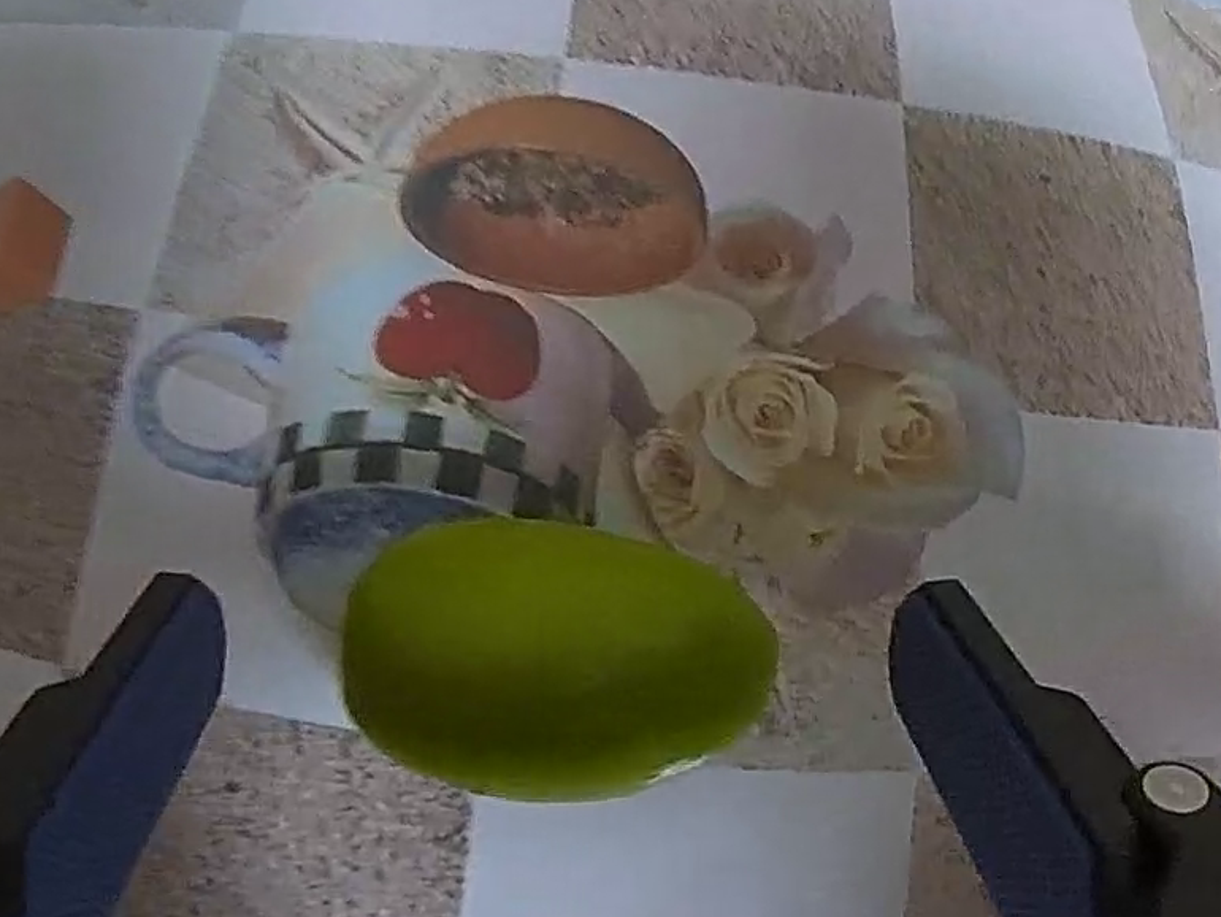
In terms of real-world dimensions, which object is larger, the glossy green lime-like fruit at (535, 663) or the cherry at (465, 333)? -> glossy green lime-like fruit
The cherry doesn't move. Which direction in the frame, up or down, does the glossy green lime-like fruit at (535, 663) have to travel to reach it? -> up
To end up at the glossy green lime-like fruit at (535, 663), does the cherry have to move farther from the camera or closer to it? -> closer
